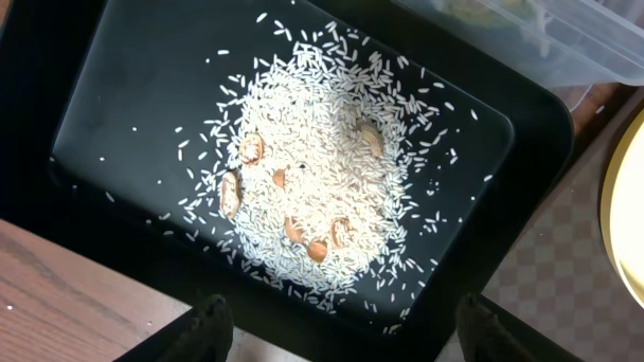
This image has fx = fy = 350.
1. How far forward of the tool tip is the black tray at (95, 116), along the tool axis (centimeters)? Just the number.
13.3
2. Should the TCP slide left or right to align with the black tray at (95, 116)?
left
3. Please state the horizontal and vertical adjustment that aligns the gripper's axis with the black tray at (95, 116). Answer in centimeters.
left: 14.7; up: 2.2
